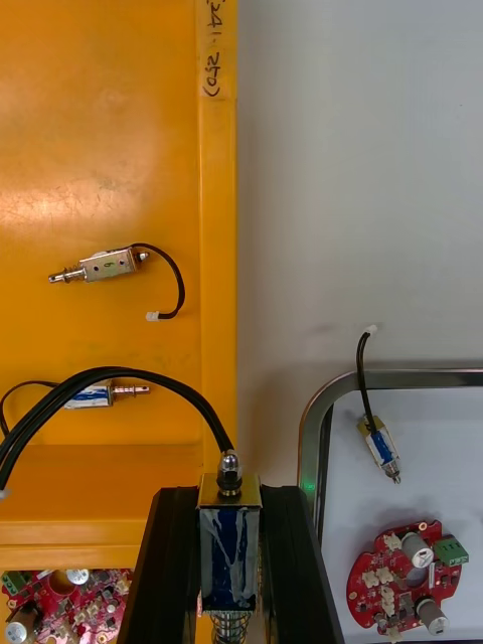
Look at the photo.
[request] The spot at (x=66, y=454) closer than 40 cm to the lens? Answer yes or no.
[reply] Yes
[request] Quick one: depth of the spot at (x=270, y=17)?
[reply] Approx. 21.6 cm
[request] What's the distance to the spot at (x=93, y=390) from the camera position?
[reply] Approx. 24.2 cm
[request] Tell me the distance from the camera to the spot at (x=214, y=184).
[reply] Approx. 16.9 cm
[request] Is the spot at (x=463, y=414) at less than 20 cm from the camera? Answer yes or no.
[reply] No
